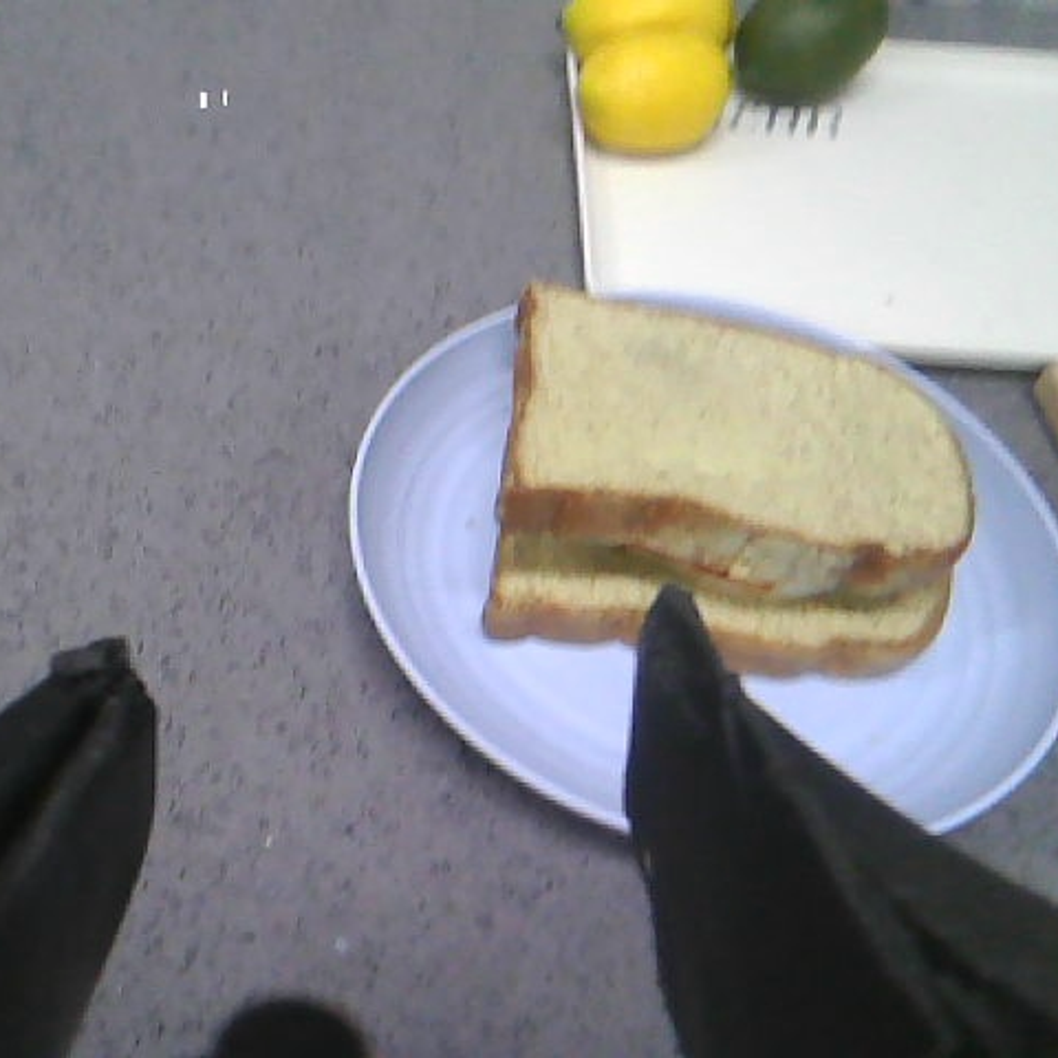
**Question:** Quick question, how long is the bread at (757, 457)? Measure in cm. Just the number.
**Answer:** 13.8

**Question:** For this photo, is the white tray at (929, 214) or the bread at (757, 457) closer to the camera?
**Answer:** bread

